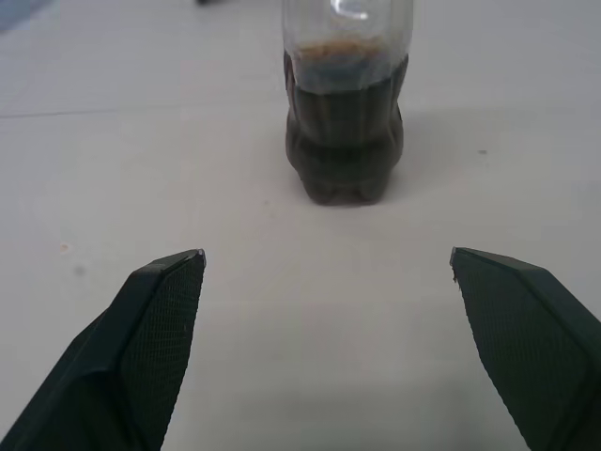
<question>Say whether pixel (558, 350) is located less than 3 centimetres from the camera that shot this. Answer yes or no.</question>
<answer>no</answer>
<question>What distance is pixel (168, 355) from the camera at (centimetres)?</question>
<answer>7.5 centimetres or so.</answer>
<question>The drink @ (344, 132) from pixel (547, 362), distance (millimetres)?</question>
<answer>Straight line: 120 millimetres.</answer>
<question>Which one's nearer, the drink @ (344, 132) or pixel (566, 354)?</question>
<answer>Pixel (566, 354), I think.</answer>
